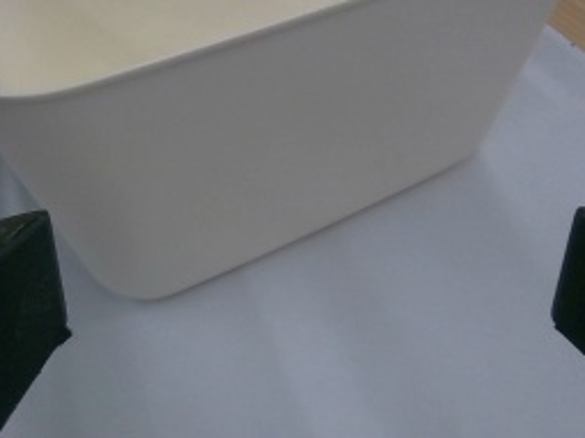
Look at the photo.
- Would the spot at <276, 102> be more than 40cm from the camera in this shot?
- No.
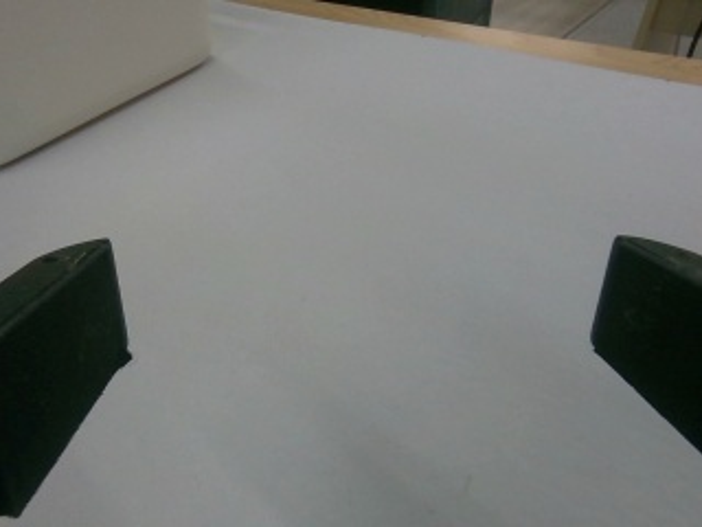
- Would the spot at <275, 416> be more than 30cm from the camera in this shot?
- No.
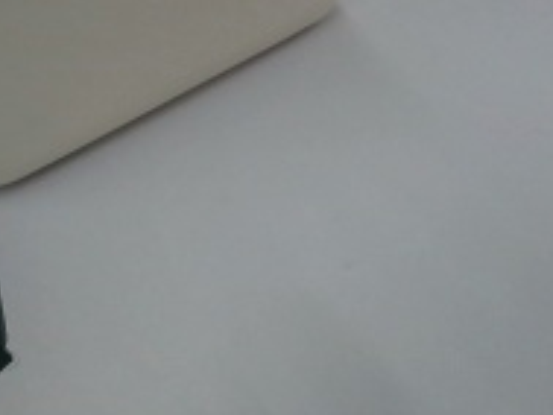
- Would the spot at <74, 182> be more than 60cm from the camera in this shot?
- No.
